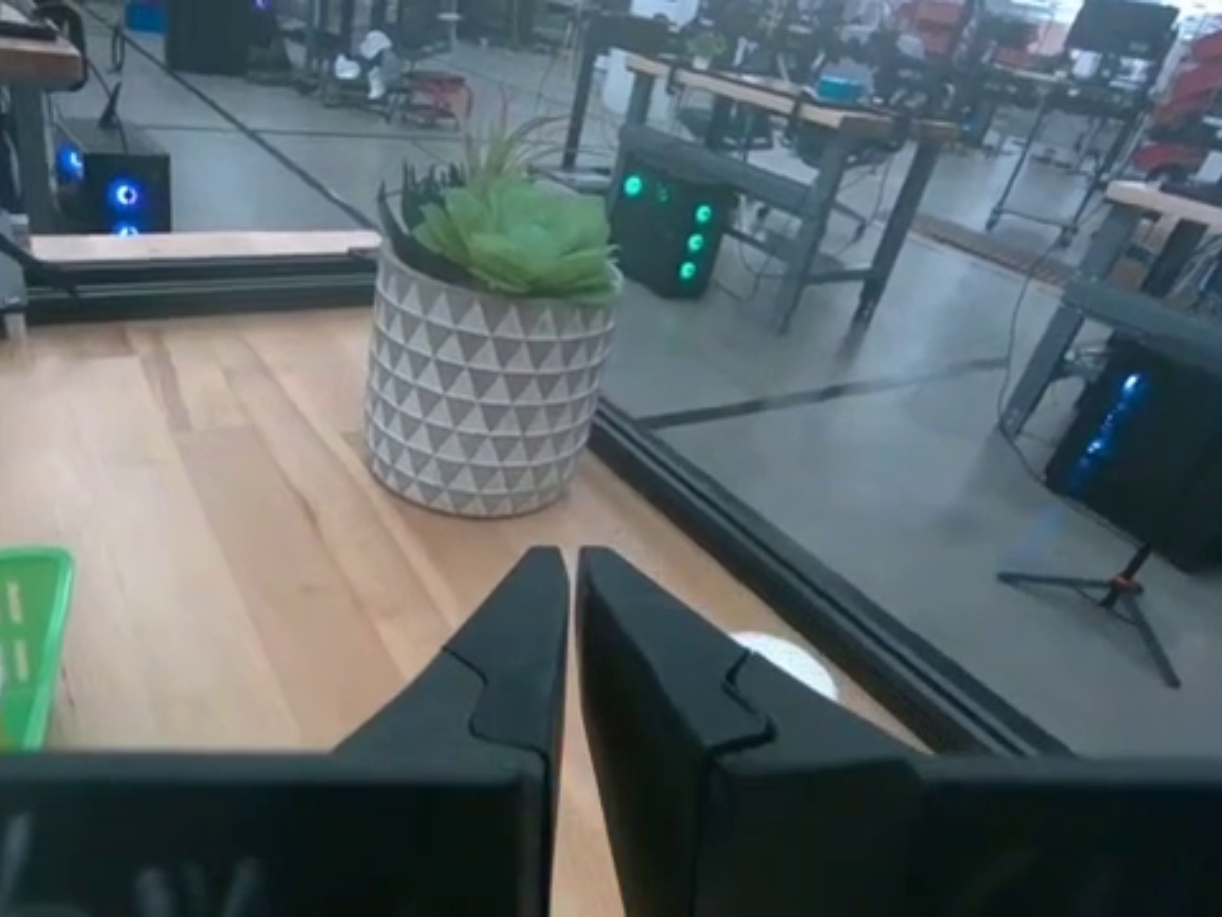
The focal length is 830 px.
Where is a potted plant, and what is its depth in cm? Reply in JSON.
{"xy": [500, 278], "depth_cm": 38.6}
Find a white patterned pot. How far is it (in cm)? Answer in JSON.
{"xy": [487, 360], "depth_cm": 40.3}
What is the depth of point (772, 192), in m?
3.378
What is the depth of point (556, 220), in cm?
40.4
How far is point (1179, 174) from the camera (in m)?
2.564
